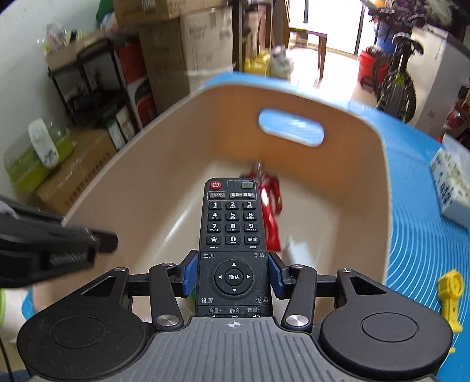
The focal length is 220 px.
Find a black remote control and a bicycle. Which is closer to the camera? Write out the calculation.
Black remote control: at (232, 287), depth ≈ 11.2 cm
Bicycle: at (395, 94), depth ≈ 45.1 cm
Comparison: 11.2 < 45.1
Closer: black remote control
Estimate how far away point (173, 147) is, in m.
0.216
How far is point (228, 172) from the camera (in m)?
0.300
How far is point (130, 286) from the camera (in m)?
0.081
